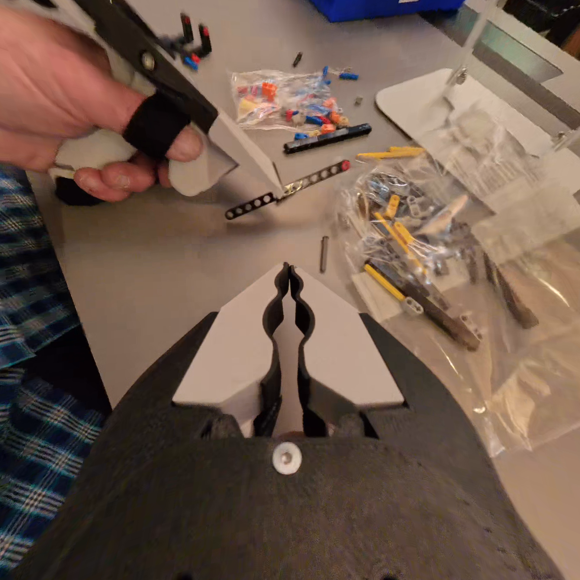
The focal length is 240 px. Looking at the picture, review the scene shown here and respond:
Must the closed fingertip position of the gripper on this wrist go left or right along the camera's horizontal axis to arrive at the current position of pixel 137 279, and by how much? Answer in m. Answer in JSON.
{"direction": "left", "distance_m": 0.112}

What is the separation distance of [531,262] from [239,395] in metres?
0.26

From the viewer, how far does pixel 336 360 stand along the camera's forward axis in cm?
7.5

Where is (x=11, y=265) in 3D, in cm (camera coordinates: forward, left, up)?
(19.0, 21.8, 1.9)

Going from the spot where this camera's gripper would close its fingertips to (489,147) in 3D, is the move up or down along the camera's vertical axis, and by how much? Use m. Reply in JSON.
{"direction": "up", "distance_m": 0.114}

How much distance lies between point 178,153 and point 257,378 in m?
0.15

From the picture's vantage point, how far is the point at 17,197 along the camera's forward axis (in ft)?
0.71

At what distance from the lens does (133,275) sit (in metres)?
0.18

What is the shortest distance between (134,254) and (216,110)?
0.12 m

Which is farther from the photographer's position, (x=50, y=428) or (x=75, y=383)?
(x=75, y=383)

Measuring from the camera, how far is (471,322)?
186mm

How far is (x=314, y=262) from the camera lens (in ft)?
0.66

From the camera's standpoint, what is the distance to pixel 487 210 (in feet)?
0.73

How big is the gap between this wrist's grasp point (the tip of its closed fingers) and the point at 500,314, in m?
0.18

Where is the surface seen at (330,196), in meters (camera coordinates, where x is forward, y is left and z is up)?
(0.228, -0.038, 0.088)

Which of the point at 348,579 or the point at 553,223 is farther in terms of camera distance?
the point at 553,223

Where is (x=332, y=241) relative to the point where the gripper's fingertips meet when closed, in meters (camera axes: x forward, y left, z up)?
(0.057, -0.036, 0.027)

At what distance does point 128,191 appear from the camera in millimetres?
183

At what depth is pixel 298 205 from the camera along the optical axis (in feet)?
0.72

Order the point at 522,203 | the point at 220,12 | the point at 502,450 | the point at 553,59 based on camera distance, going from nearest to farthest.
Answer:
1. the point at 502,450
2. the point at 522,203
3. the point at 220,12
4. the point at 553,59

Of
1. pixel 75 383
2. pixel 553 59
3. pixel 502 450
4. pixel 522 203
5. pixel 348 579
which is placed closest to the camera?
pixel 348 579

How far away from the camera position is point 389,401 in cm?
6.4

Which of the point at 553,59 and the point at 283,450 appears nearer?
the point at 283,450

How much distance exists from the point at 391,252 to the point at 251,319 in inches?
6.12

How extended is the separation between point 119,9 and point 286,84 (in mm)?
206

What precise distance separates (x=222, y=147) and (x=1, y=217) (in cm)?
20.5

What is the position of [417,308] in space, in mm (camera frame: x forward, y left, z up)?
(186, -97, -14)
